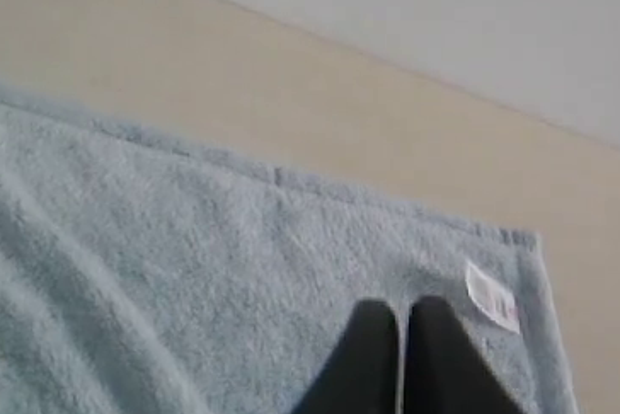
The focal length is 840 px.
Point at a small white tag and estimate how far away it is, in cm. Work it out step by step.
Pixel: (493, 295)
Edge pixels: (465, 271), (520, 326)
Size in pixels = √((520 - 465)² + (326 - 271)²) = 78 px
Actual size ≈ 4.7 cm
Distance from the camera = focal length × actual size / size in pixels = 840 × 4.7 / 78 = 50.6 cm
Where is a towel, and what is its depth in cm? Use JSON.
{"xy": [125, 305], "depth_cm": 40.4}
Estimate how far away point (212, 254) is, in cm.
45.4
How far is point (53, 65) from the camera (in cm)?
54.5
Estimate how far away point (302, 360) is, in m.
0.415
